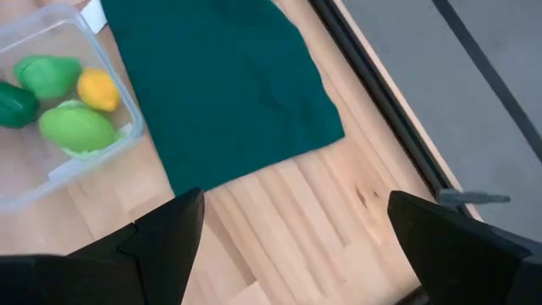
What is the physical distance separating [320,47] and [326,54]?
1.3 centimetres

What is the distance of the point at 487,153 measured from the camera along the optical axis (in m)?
1.282

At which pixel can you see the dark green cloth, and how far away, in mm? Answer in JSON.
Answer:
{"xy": [219, 93], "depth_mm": 351}

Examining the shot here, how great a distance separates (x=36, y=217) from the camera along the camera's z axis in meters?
0.322

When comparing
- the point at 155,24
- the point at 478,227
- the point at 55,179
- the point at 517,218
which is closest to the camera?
the point at 478,227

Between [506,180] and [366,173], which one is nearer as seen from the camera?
[366,173]

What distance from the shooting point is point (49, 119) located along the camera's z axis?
0.940 feet

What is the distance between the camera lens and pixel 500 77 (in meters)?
1.329

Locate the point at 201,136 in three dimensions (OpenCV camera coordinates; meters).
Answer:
(-0.084, -0.022, 0.344)

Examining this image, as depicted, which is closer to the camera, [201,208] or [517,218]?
[201,208]

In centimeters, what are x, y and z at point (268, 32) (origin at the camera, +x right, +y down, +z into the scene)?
(0.1, -15.8, 35.9)

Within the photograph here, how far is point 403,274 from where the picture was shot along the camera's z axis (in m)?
0.348

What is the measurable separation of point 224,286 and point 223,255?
0.121ft

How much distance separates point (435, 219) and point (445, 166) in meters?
0.334

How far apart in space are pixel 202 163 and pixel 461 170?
52.73 inches

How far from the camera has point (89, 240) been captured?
12.74 inches

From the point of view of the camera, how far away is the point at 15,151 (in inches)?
12.94

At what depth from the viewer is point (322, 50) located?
37.1 centimetres
